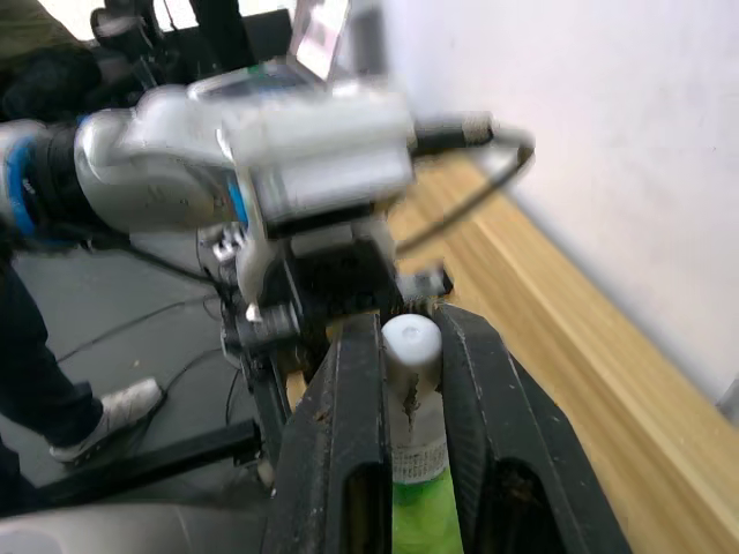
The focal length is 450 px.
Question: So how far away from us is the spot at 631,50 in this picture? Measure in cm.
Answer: About 36.3 centimetres.

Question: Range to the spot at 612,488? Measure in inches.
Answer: About 10.9 inches.

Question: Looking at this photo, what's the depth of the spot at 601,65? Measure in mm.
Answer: About 399 millimetres.

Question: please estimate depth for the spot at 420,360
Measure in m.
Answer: About 0.087 metres.

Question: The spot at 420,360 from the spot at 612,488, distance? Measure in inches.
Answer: About 10.3 inches.

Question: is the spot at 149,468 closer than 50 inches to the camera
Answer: Yes.

